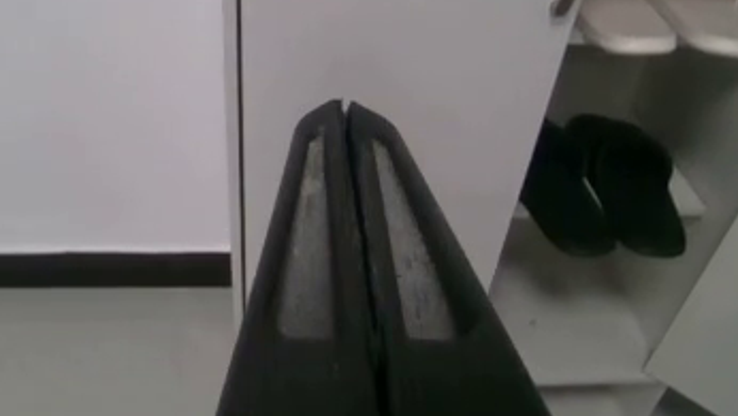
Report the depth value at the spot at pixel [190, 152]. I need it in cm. 94.5 centimeters
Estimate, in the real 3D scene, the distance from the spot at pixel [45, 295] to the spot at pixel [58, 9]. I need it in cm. 49.6 centimeters
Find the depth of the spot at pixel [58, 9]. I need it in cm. 77.7 centimeters
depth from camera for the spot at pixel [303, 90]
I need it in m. 0.548 meters
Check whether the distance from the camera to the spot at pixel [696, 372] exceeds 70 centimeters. yes
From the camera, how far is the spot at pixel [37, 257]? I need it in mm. 1030 millimeters
